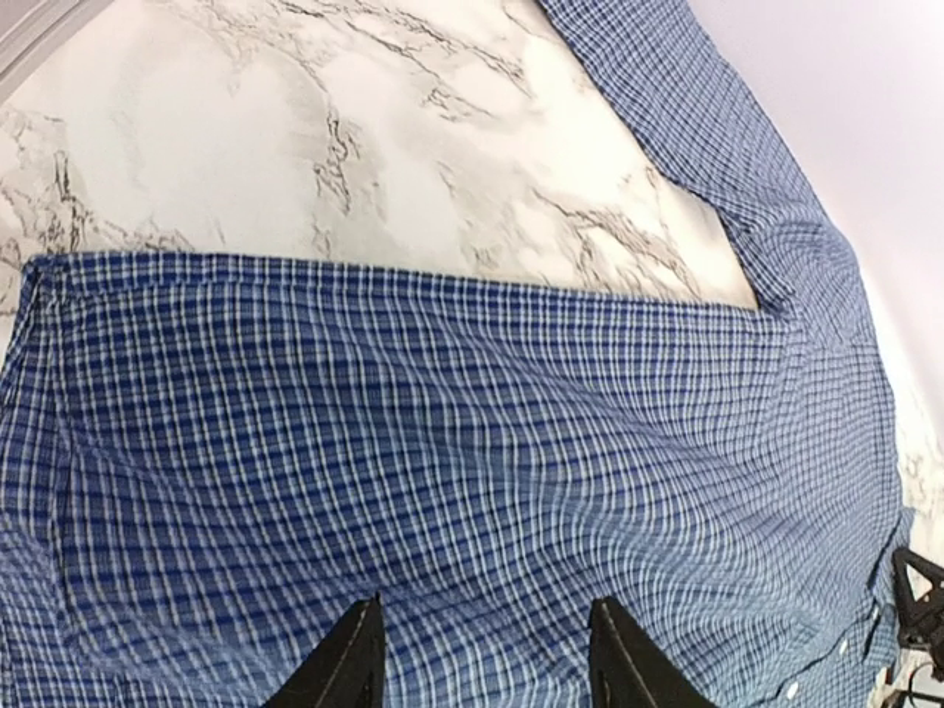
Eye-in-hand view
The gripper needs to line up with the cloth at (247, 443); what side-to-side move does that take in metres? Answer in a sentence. The left/right gap between the gripper fingers and the cloth at (247, 443) measures 0.072 metres to the left.
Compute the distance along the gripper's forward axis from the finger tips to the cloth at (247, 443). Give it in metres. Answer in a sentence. Along where the gripper points, the separation between its tips and the cloth at (247, 443) is 0.053 metres.
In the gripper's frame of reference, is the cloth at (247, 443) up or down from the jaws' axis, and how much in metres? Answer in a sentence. The gripper's vertical error to the cloth at (247, 443), expressed in its own frame, is 0.008 metres up.
